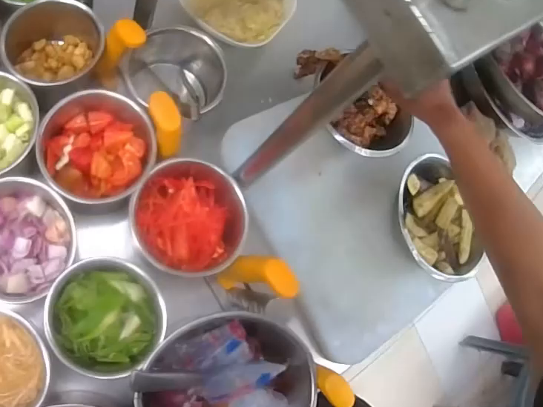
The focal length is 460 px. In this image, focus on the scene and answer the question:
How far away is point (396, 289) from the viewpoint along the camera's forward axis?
603mm

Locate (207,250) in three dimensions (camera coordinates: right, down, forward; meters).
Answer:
(-0.072, 0.053, 0.506)

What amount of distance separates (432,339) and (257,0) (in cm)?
147.1

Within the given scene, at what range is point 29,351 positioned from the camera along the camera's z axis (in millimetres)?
384

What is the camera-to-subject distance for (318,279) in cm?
56.8

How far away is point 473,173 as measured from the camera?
416 mm

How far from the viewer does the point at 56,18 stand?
20.57 inches

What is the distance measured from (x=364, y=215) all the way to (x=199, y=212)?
0.227 metres

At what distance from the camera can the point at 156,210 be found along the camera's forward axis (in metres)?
0.499

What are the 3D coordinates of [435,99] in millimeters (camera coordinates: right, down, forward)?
(168, -104, 434)

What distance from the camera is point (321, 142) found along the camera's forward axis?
618 mm

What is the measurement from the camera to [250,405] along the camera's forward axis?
1.533 ft

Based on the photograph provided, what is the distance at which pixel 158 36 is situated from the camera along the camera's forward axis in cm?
47.3

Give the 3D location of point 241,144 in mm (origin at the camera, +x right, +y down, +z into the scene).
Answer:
(-37, -73, 562)
